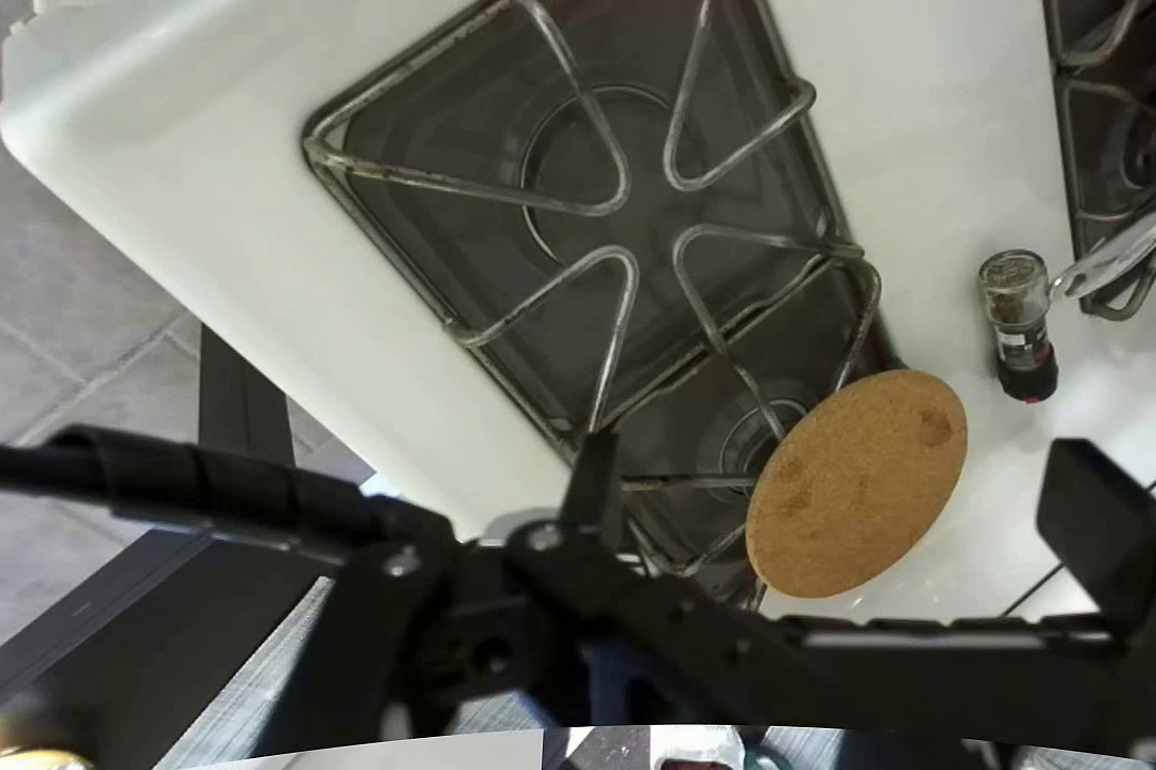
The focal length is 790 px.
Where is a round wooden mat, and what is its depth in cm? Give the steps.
Position in the image: (855, 488)
Edges: (761, 579), (951, 389)
Size in the image = sqrt((951 - 761)**2 + (579 - 389)**2) = 269 px
True size ~ 17.8 cm
Distance from the camera = focal length * true size / size in the image = 790 * 17.8 / 269 = 52.3 cm
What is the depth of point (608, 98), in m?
0.388
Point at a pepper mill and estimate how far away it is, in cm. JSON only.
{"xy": [1019, 321], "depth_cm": 54.1}
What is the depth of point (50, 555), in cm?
129.0
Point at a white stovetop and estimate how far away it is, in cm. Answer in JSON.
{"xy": [958, 128], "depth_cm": 48.3}
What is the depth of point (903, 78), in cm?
44.9
